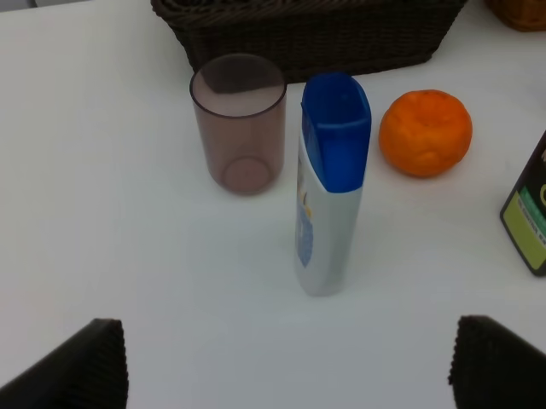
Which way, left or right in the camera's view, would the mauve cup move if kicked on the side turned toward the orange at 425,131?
left
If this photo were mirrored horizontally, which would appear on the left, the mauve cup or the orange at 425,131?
the orange
